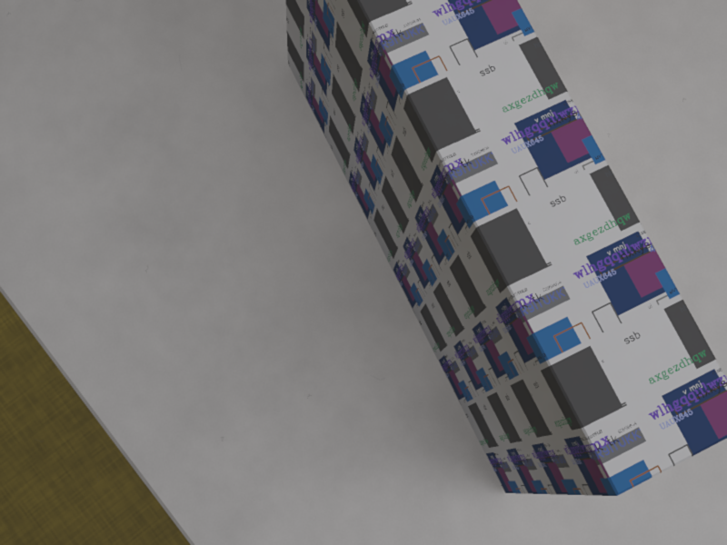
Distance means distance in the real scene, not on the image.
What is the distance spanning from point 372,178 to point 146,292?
15.2 cm

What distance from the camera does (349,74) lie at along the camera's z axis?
0.48 meters

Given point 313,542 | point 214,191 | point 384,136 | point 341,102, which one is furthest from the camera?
point 214,191

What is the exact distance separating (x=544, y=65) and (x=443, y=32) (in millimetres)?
42

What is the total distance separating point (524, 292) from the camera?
38.3cm

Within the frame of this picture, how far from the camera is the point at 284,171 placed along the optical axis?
0.61 metres

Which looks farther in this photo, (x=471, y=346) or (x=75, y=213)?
(x=75, y=213)

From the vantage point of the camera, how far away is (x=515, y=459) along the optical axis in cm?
50.7

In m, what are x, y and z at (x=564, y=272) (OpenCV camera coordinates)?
(0.076, 0.000, 0.385)

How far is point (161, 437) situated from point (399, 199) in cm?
19.7

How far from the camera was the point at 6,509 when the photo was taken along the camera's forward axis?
1.16 m

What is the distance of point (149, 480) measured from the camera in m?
0.56

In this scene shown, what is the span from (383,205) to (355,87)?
8.1cm

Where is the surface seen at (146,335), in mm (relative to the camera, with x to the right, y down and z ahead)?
(-123, 36, 581)

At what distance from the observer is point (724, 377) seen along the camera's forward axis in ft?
1.25

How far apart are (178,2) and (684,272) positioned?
1.133ft

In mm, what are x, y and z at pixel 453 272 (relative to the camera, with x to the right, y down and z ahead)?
(40, 0, 456)

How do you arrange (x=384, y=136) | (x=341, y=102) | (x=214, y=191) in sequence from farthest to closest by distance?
(x=214, y=191), (x=341, y=102), (x=384, y=136)

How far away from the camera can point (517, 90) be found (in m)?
0.40

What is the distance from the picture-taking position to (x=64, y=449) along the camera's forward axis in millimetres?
1181

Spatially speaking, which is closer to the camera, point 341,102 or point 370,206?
point 341,102

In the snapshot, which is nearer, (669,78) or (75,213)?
(75,213)

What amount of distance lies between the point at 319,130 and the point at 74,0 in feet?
0.55
